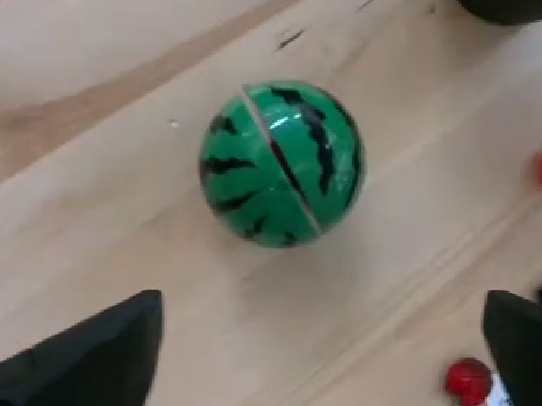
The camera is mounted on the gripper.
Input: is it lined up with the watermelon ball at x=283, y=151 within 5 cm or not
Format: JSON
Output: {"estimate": true}
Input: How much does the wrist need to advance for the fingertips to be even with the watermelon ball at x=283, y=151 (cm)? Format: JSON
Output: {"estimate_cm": 5.6}
